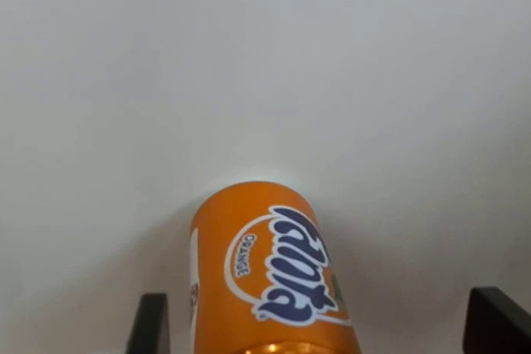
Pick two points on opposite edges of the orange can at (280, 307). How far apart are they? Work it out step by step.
Actual size ≈ 5.3 cm
Endpoints: (191, 319), (343, 300)
Size in the image = √((343 - 191)² + (319 - 300)²) = 153 px
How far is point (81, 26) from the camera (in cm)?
20.0
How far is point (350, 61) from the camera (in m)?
0.213
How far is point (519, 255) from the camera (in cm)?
27.4
